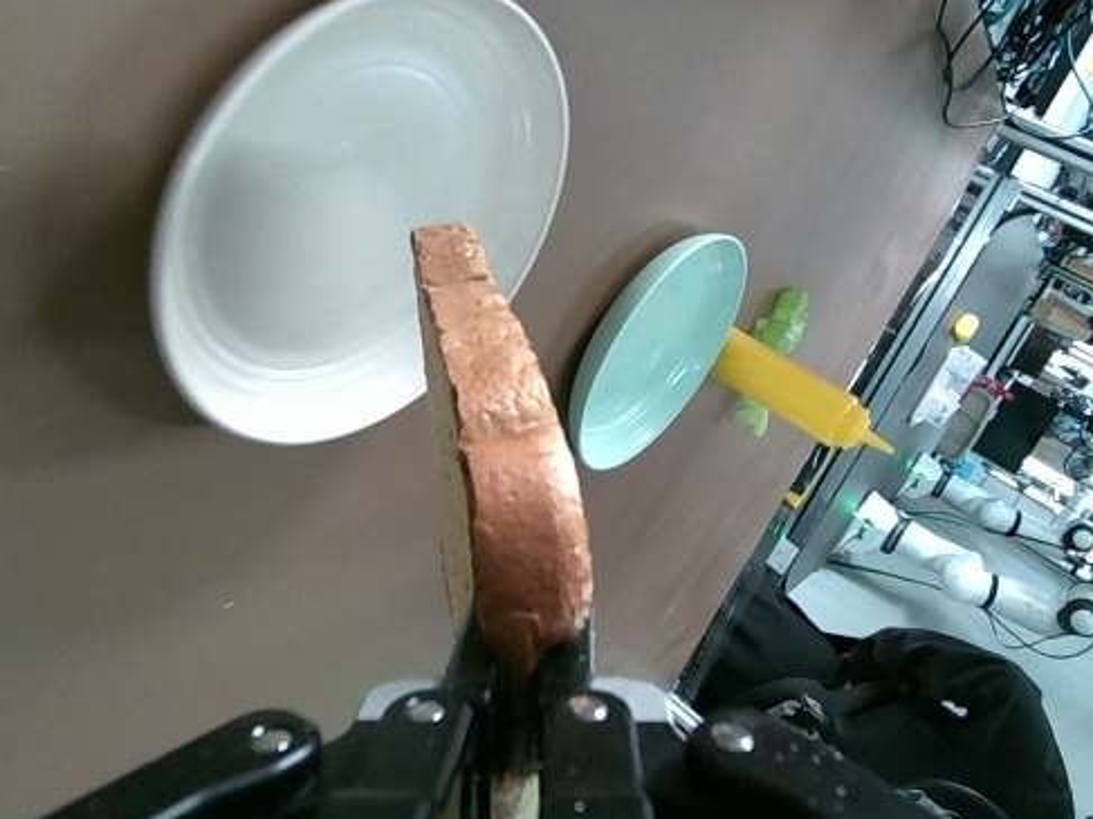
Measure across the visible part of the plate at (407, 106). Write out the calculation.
Physical span ≈ 19.2 cm
Edge pixels: (182, 390), (529, 18)
Apparent span = sqrt((529 - 182)^2 + (390 - 18)^2) = 509 px
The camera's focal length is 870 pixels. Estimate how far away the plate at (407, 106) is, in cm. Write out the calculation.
Depth = focal length * physical span / apparent span = 870 * 19.2 / 509 = 32.8 cm
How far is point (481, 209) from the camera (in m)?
0.402
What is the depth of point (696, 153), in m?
0.579
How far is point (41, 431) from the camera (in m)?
0.295
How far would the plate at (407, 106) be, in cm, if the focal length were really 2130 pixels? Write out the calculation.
Depth = focal length * physical span / apparent span = 2130 * 19.2 / 509 = 80.3 cm
